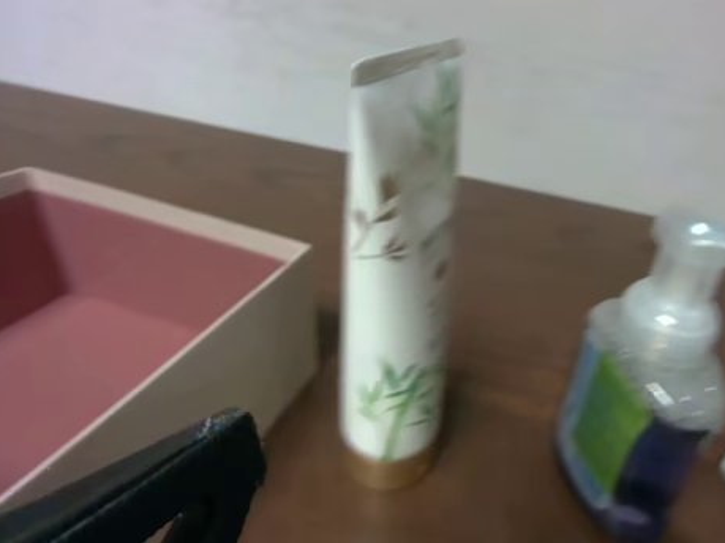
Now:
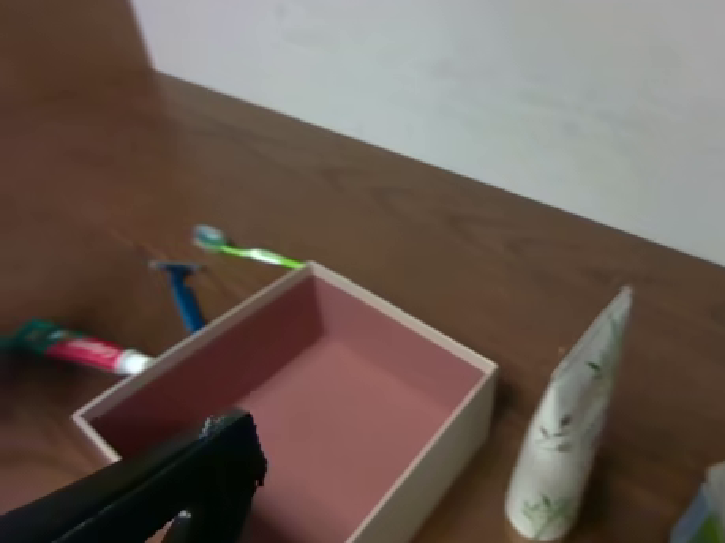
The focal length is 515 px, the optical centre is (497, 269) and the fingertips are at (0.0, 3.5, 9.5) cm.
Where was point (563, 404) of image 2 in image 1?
[378, 150]
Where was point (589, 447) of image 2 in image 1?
[434, 275]
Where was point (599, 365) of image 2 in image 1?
[429, 120]
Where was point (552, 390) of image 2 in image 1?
[352, 115]
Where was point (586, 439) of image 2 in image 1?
[427, 256]
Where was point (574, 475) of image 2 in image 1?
[420, 319]
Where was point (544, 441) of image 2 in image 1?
[362, 241]
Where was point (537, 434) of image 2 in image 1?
[352, 231]
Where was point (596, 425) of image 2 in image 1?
[439, 236]
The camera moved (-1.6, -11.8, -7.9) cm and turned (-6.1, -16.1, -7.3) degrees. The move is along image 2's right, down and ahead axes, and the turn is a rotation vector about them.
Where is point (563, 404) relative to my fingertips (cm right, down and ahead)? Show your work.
In image 1: (378, 150)
Lens distortion: small
With the camera's turn undone = (378, 150) rotated by (6.1, 16.1, 7.3) degrees = (543, 88)
Shift in y = 88 - 404 = -316 px
Pixels from centre = 88 - 269 = -181 px
Depth = (focal length * move down - pixels from centre * move ahead) / shift = (515 * (-11.8) - (-181) * (-7.9)) / (-316) = (-6077 - 1429.9) / (-316) = -7506.9 / (-316) = 23.8 cm
Right of the camera = (x - centre x) * depth / focal length = (563 - 497) * 23.8 / 515 = 3.1 cm
Down from the camera = (y - centre y) * depth / focal length = (404 - 269) * 23.8 / 515 = 6.2 cm
From the fingertips = (right, down, depth) - fingertips = (3.1, 6.2, 23.8) - (0.0, 3.5, 9.5) = (3.1, 2.7, 14.3) cm
Between the fingers? no
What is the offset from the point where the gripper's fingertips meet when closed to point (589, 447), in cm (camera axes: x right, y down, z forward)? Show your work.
In image 1: (434, 275)
Lens distortion: small
With the camera's turn undone = (434, 275) rotated by (6.1, 16.1, 7.3) degrees = (583, 221)
Shift in y = 221 - 447 = -226 px
Pixels from centre = 221 - 269 = -48 px
Depth = (focal length * move down - pixels from centre * move ahead) / shift = (515 * (-11.8) - (-48) * (-7.9)) / (-226) = (-6077 - 379.2) / (-226) = -6456.2 / (-226) = 28.6 cm
Right of the camera = (x - centre x) * depth / focal length = (589 - 497) * 28.6 / 515 = 5.1 cm
Down from the camera = (y - centre y) * depth / focal length = (447 - 269) * 28.6 / 515 = 9.9 cm
From the fingertips = (right, down, depth) - fingertips = (5.1, 9.9, 28.6) - (0.0, 3.5, 9.5) = (5.1, 6.4, 19.1) cm
Between the fingers? no
